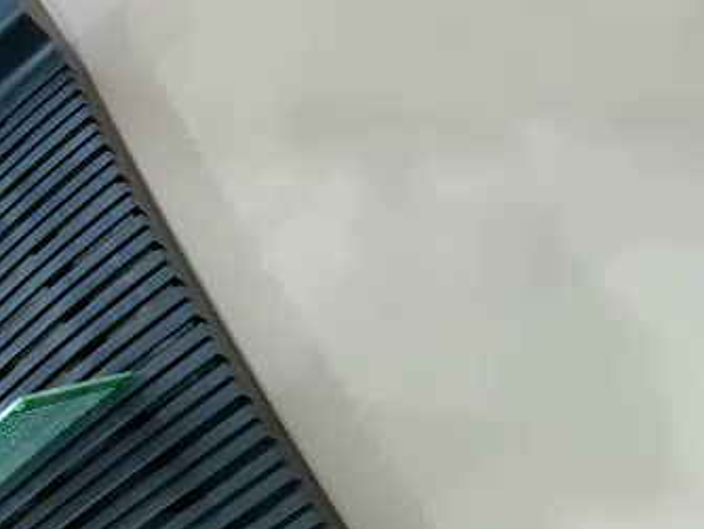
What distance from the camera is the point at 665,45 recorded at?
0.847 ft

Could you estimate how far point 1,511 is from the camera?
0.840 ft

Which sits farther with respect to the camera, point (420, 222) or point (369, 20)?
point (369, 20)

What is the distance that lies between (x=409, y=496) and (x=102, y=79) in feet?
0.71

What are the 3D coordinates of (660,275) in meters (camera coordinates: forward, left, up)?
(0.238, -0.101, -0.002)

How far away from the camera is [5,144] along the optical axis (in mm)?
294

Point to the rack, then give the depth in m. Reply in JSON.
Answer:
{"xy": [157, 334], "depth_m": 0.255}

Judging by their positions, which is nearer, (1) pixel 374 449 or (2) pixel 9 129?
(1) pixel 374 449

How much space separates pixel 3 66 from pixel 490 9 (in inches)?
7.86

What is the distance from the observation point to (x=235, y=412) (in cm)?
24.2

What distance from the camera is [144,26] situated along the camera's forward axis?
319 millimetres

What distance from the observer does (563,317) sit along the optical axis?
0.24 metres

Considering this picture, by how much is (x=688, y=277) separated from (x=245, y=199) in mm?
160

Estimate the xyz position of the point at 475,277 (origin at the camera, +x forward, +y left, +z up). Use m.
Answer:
(0.253, -0.041, -0.004)

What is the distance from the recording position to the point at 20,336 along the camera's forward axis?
10.63 inches

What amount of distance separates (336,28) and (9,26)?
134 mm

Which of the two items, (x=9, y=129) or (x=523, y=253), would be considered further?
(x=9, y=129)

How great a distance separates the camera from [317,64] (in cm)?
29.0
